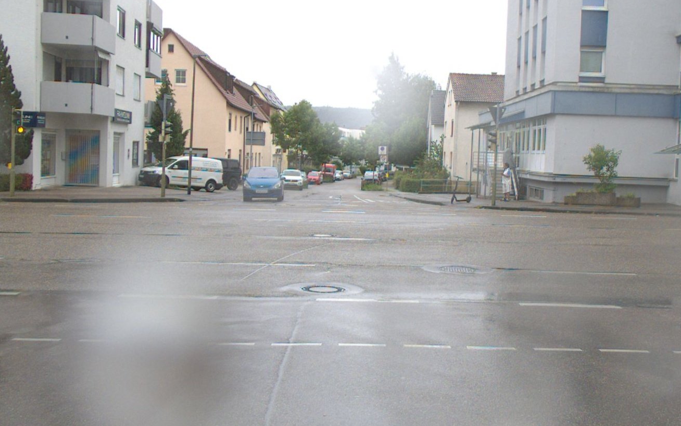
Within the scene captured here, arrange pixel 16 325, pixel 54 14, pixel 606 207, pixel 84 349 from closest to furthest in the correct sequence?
pixel 84 349
pixel 16 325
pixel 606 207
pixel 54 14

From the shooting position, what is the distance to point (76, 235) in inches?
799

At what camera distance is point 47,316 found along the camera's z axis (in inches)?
423

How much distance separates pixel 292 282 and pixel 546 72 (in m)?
27.8

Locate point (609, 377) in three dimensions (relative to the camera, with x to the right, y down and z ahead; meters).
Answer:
(2.43, 1.41, 7.57)

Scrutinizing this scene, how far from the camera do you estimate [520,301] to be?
12439 mm

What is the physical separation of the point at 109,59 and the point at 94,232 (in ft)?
64.7

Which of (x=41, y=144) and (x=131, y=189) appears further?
(x=131, y=189)

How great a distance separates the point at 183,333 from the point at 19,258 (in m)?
7.95

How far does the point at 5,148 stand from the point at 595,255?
24.0m

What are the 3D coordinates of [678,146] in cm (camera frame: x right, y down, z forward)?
(1495, -280, 3684)

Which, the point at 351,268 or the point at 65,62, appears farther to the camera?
the point at 65,62

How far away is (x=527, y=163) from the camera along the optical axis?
44049 mm

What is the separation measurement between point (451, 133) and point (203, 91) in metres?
23.6

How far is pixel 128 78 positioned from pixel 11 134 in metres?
10.3

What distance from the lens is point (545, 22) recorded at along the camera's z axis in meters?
39.5

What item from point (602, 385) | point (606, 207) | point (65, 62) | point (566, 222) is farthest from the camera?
point (65, 62)

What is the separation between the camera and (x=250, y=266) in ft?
50.8

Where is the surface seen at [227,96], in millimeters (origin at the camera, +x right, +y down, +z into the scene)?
(-9090, -8962, 67864)

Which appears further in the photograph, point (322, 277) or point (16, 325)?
point (322, 277)

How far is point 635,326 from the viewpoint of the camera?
10.4 metres

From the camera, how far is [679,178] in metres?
35.9

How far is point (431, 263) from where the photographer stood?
16087 mm
